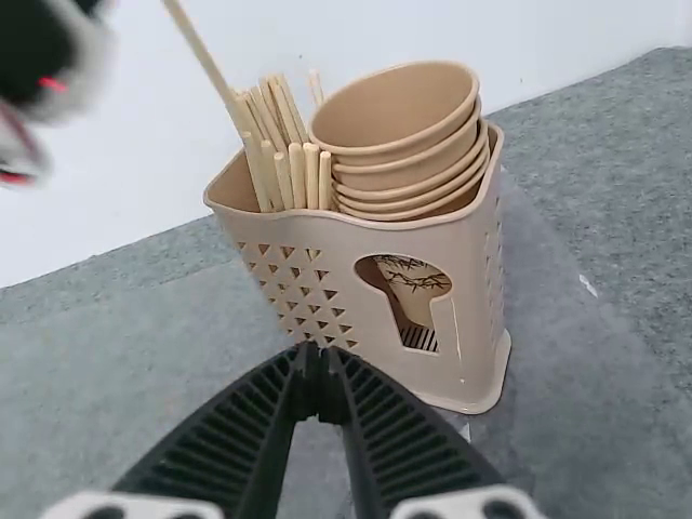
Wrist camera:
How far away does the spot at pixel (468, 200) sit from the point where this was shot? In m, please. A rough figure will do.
0.21 m from the camera.
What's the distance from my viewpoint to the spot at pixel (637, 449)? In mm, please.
About 272 mm.
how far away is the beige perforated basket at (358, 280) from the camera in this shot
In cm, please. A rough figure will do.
About 26 cm from the camera.
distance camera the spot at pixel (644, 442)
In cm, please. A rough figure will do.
It's 27 cm away.
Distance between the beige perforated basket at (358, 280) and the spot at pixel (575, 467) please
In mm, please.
Straight line: 161 mm.
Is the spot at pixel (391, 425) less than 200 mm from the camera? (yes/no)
yes
